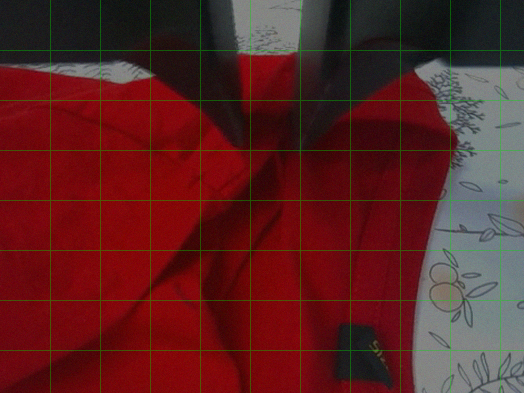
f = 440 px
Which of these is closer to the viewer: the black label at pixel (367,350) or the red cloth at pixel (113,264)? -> black label
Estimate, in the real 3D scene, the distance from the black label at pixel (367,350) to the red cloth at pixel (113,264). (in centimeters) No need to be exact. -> 9
